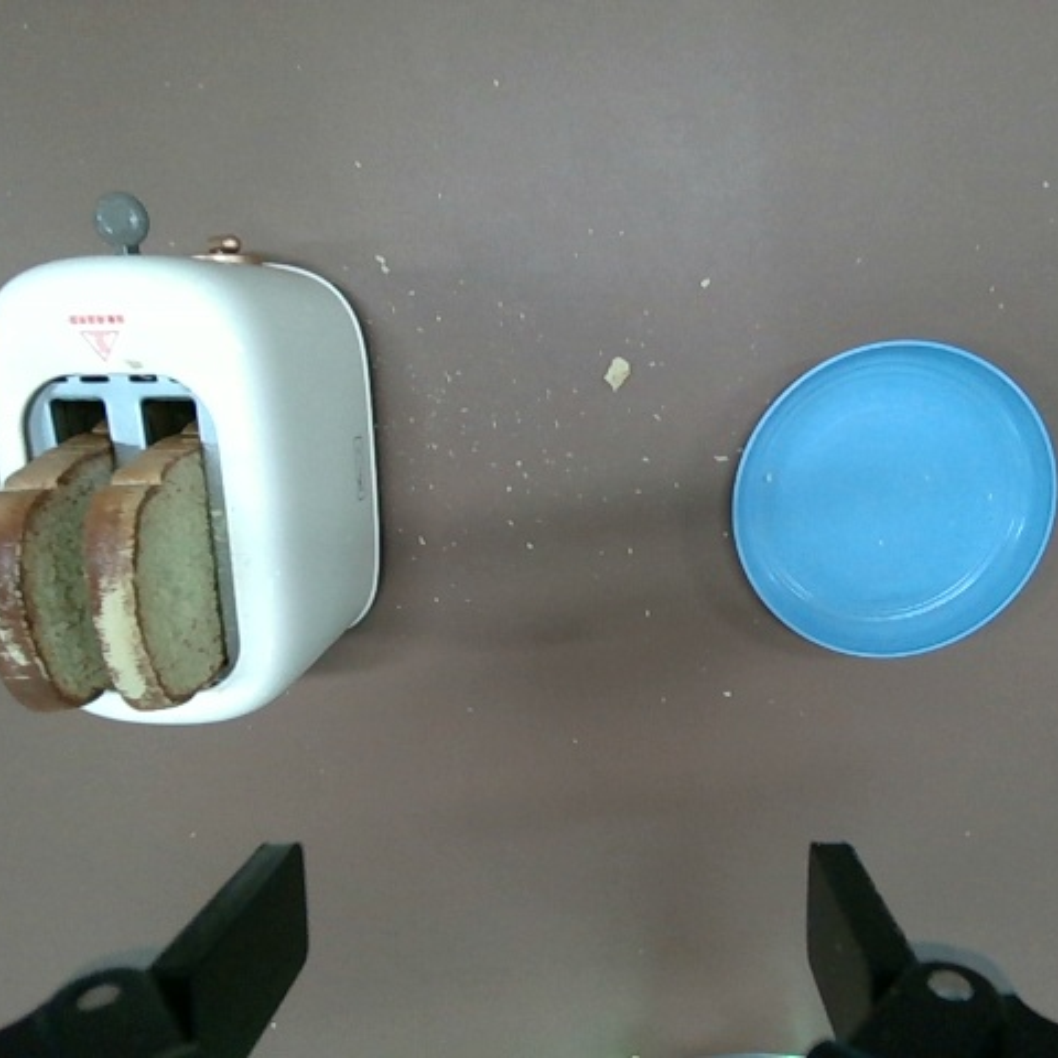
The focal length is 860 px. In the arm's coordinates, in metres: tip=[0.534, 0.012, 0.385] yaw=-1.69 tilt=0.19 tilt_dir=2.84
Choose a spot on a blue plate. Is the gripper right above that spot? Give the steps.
Blue plate: at (898, 474)
Where the gripper would land: (618, 467)
Error right in the image ≈ 0.176 m
Error up in the image ≈ -0.006 m
Image right, in the arm's axes = (cos(yaw), sin(yaw)) = (cos(-1.69), sin(-1.69)) = (-0.119, -0.993)
Image up, in the arm's axes = (-sin(yaw), cos(yaw)) = (0.993, -0.119)
Move = error right * image right + error up * image up = 0.176 * (-0.119, -0.993) + (-0.006) * (0.993, -0.119) = (-0.027, -0.174) m
Goal = tip + move = (0.534, 0.012) + (-0.027, -0.174) = (0.507, -0.162) m
Length of the move = sqrt((-0.027)^2 + (-0.174)^2) = 0.176 m
Lined up (within 0.02 m)? 0.176 >= 0.02, so no
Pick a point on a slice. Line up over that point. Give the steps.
Slice: at (25, 527)
Where the gripper would land: (618, 467)
Error right in the image ≈ -0.224 m
Error up in the image ≈ 0.021 m, after correcting for the viewing angle (in raw pixels, the point is below the landing spot)
Image right, in the arm's axes = (cos(yaw), sin(yaw)) = (cos(-1.69), sin(-1.69)) = (-0.119, -0.993)
Image up, in the arm's axes = (-sin(yaw), cos(yaw)) = (0.993, -0.119)
Move = error right * image right + error up * image up = -0.224 * (-0.119, -0.993) + 0.021 * (0.993, -0.119) = (0.048, 0.220) m
Goal = tip + move = (0.534, 0.012) + (0.048, 0.220) = (0.582, 0.232) m
Length of the move = sqrt(0.048^2 + 0.220^2) = 0.225 m
Lined up to begin with (within 0.02 m)? 0.225 >= 0.02, so no
